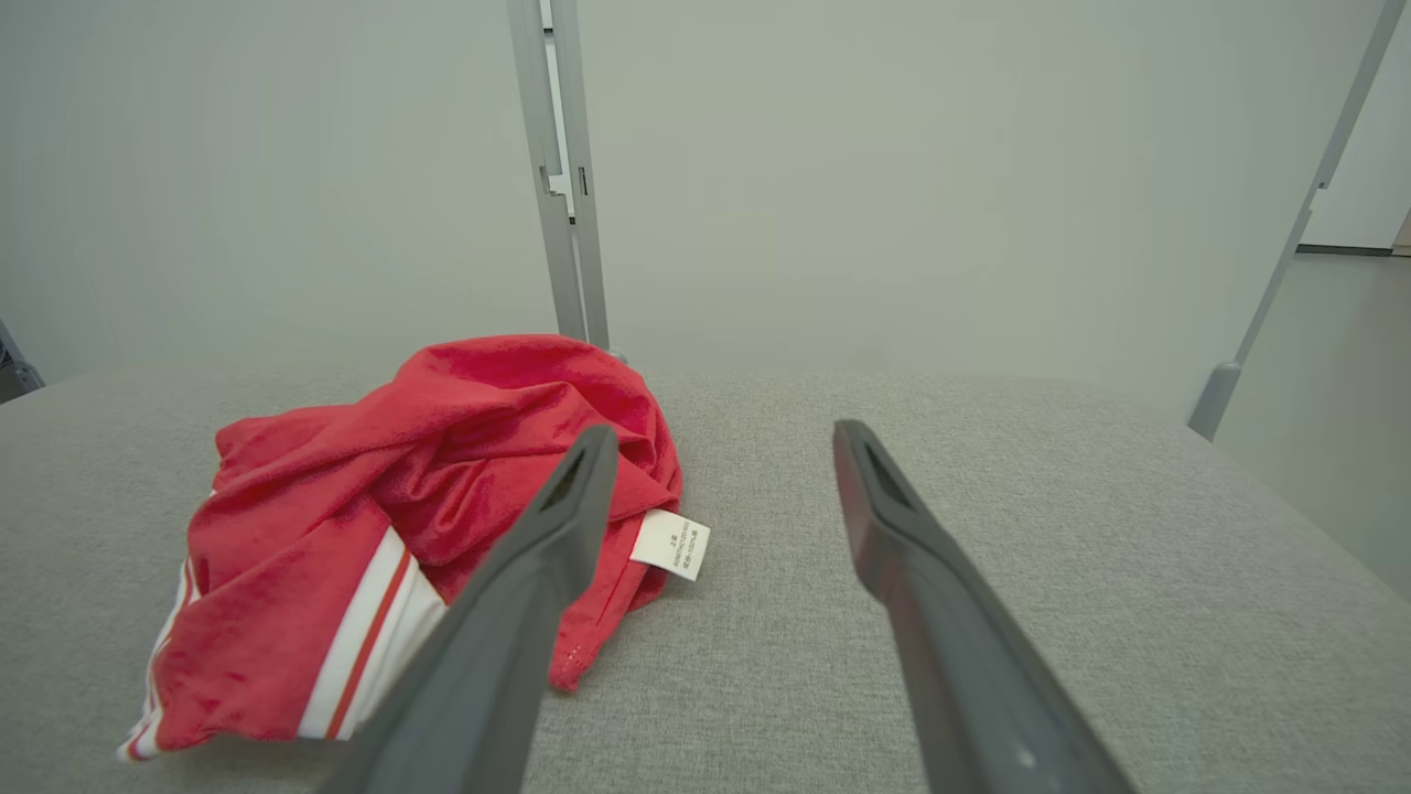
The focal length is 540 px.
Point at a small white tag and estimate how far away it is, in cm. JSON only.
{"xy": [674, 538], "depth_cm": 24.5}
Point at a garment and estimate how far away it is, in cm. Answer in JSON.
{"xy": [369, 494], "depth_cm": 22.0}
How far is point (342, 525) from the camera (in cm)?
20.1
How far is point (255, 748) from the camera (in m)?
0.194
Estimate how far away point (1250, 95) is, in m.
0.628
